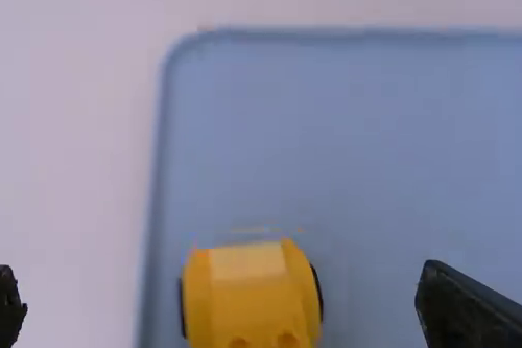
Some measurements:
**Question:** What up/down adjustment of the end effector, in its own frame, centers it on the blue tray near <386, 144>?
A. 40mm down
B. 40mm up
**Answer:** A. 40mm down

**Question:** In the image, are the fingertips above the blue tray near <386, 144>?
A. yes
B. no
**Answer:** B. no

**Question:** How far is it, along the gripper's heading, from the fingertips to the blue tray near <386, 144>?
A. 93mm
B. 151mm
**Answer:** B. 151mm

